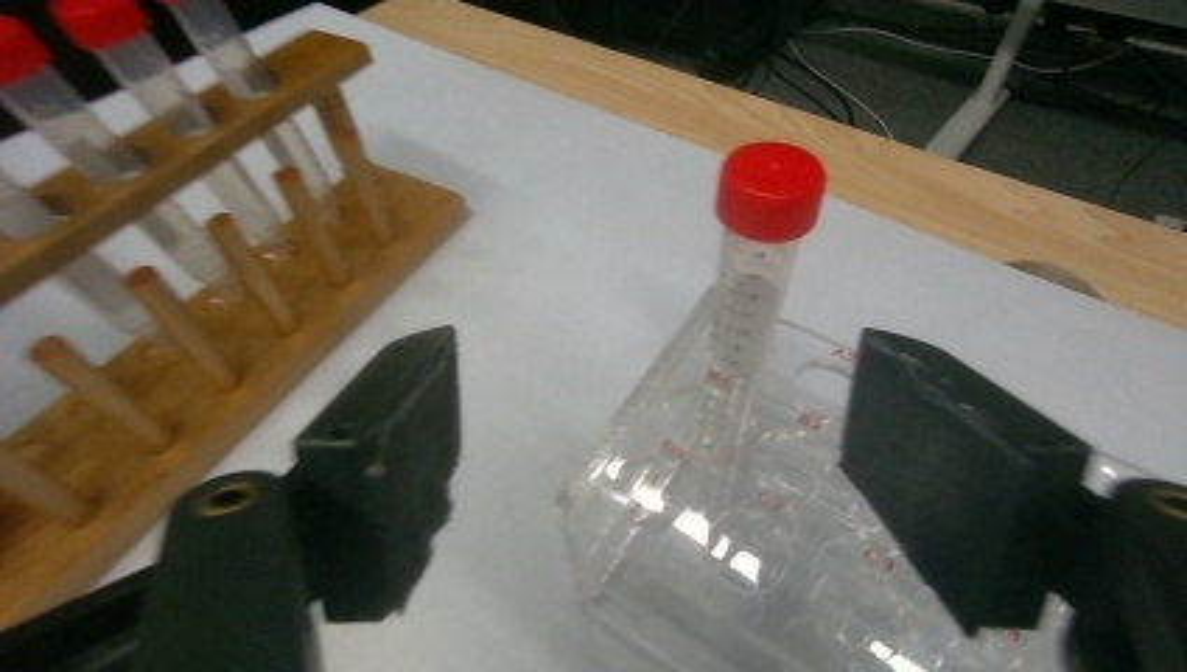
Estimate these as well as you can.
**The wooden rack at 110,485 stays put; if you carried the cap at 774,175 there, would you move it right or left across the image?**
left

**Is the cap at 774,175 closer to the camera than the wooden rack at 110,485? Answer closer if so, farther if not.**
closer

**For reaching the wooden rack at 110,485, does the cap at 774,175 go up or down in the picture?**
down

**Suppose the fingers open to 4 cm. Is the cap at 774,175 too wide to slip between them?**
no

